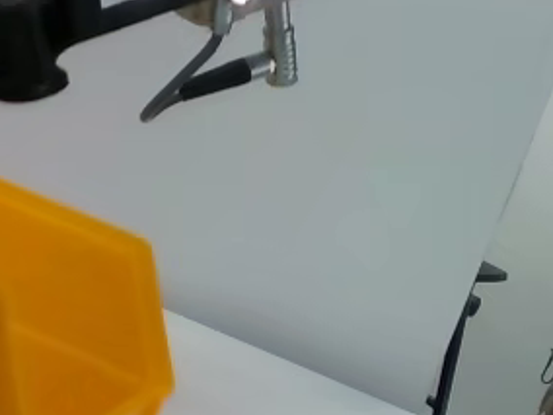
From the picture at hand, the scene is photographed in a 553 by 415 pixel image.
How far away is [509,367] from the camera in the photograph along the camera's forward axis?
2.728m

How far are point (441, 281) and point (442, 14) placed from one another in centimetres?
19.5

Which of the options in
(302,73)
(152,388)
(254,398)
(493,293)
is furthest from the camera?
(493,293)

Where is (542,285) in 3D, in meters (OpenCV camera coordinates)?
(0.611, 0.180, 2.694)

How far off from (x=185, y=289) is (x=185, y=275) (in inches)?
0.41

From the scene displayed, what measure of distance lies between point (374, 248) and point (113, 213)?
195 millimetres

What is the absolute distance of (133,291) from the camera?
21.60 inches

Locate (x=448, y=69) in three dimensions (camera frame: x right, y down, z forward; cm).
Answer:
(12.4, -10.0, 84.5)

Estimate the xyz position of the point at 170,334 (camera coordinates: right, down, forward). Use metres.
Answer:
(-0.072, 0.087, 0.819)

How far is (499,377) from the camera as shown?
8.972 ft

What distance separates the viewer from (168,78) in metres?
0.868

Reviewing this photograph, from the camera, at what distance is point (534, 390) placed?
2.725 m

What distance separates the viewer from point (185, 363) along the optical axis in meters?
0.773

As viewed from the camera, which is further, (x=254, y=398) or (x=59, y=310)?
(x=254, y=398)

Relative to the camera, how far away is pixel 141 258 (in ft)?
1.802

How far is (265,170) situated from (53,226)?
0.329 m

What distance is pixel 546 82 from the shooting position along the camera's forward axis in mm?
837

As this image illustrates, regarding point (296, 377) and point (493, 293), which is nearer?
point (296, 377)

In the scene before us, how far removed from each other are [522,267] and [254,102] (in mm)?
1934

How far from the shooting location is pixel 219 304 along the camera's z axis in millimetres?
890

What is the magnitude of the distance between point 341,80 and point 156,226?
17.5 cm

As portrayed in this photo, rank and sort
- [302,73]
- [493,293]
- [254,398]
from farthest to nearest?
[493,293] → [302,73] → [254,398]

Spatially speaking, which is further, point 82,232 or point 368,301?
point 368,301
